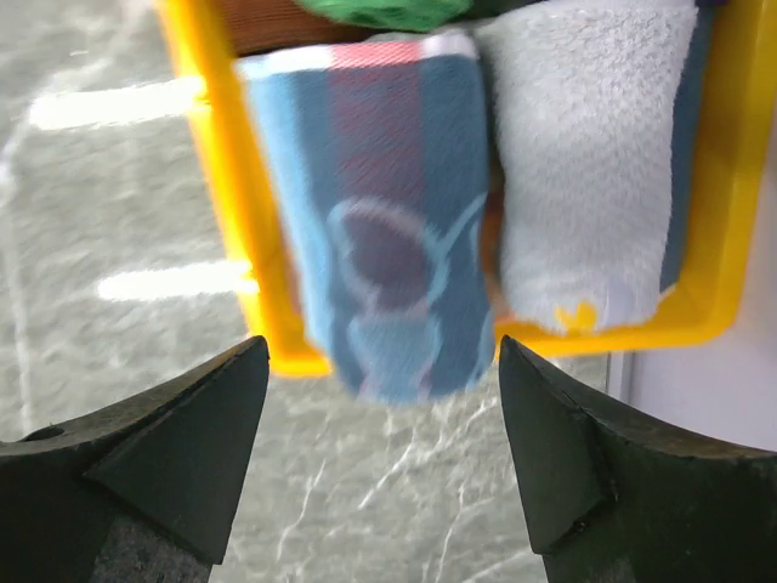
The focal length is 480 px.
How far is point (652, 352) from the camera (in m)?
0.313
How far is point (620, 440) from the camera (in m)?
0.071
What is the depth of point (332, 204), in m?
0.169
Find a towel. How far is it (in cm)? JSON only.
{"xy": [370, 126], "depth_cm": 15.8}
